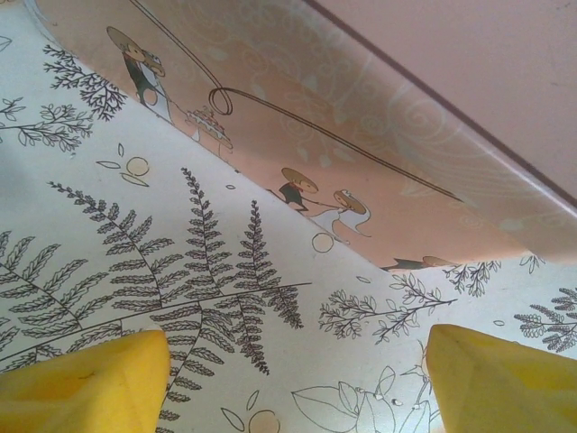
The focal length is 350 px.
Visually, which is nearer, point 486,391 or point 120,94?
point 486,391

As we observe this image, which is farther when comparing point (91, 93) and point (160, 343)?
point (91, 93)

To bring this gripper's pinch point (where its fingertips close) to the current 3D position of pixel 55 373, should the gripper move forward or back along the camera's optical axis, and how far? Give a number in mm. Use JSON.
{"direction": "back", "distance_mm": 22}

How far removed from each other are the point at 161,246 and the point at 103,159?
3.8 centimetres

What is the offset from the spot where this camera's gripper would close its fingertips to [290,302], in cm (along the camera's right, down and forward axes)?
(-0.2, -0.3, 3.4)

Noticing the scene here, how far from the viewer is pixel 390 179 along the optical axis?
8.1cm

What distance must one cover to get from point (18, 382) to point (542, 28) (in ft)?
0.394

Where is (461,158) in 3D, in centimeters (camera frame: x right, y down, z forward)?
(2.9, -1.0, 6.0)

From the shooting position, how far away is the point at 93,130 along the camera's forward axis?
125 millimetres

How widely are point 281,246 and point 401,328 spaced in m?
0.057

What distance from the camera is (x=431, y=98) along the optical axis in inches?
2.19

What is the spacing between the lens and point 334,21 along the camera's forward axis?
54 mm

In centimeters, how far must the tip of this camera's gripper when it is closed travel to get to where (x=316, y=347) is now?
3.6

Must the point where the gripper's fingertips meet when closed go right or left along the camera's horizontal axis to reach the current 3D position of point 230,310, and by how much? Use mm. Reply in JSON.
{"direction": "left", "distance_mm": 23}

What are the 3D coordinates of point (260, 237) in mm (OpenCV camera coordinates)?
(-12, 8, 131)

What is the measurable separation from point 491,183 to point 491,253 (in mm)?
35

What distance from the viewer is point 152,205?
0.124 meters

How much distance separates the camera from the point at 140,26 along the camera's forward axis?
85 millimetres

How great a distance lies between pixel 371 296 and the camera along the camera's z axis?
0.446 feet

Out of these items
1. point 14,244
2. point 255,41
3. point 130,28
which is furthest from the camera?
point 14,244

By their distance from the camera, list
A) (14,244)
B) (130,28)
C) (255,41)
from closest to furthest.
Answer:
(255,41)
(130,28)
(14,244)

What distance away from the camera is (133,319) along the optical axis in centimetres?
11.5

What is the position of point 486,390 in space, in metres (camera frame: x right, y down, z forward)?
(0.037, 0.033, 0.066)

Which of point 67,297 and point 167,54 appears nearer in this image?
point 167,54

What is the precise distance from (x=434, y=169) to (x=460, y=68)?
18 millimetres

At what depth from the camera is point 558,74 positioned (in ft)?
0.207

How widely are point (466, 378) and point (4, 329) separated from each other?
0.421 ft
